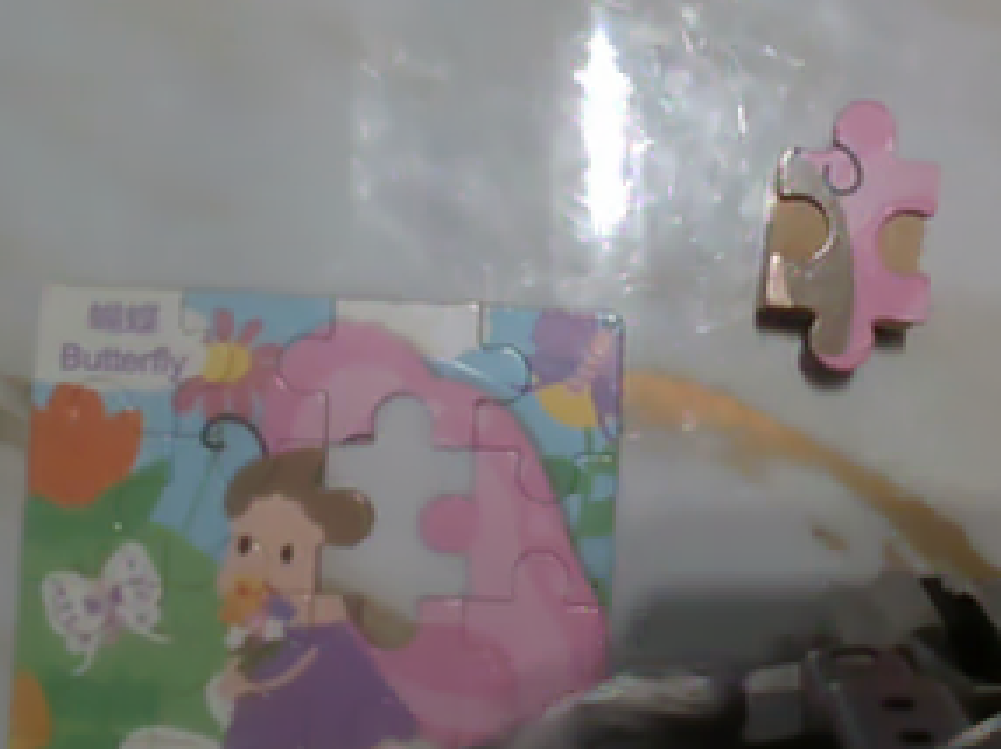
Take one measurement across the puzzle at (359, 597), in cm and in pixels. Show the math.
Physical size ≈ 11.8 cm
Endpoints: (23, 581), (603, 609)
Apparent size = sqrt((603 - 23)^2 + (609 - 581)^2) = 581 px
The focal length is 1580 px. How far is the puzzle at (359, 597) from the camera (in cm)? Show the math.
Depth = focal length * physical size / apparent size = 1580 * 11.8 / 581 = 32.1 cm
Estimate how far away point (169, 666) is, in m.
0.32
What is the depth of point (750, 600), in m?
0.32
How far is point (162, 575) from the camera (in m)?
0.32
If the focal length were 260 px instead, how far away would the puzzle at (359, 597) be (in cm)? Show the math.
Depth = focal length * physical size / apparent size = 260 * 11.8 / 581 = 5.3 cm
